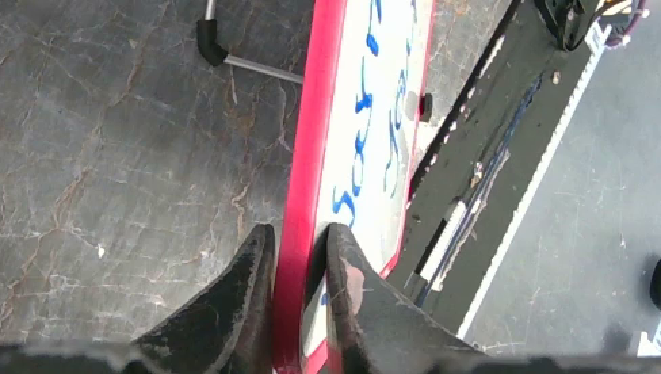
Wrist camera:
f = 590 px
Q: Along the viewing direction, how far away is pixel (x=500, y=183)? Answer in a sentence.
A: In camera coordinates, pixel (x=500, y=183) has a depth of 49.6 centimeters.
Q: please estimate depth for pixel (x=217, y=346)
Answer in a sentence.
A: The distance from the camera to pixel (x=217, y=346) is 7.9 centimeters.
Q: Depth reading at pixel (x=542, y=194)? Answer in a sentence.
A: Seen from the camera, pixel (x=542, y=194) lies at a depth of 54.0 centimeters.
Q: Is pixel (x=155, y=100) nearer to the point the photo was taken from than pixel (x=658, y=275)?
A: Yes.
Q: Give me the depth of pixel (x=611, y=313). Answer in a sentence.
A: The camera depth at pixel (x=611, y=313) is 65.2 centimeters.
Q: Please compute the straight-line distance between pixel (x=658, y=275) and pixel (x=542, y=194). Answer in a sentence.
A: Pixel (x=542, y=194) lies at a distance from pixel (x=658, y=275) of about 26.5 centimeters.
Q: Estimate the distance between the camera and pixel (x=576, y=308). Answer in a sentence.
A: In camera coordinates, pixel (x=576, y=308) has a depth of 60.2 centimeters.
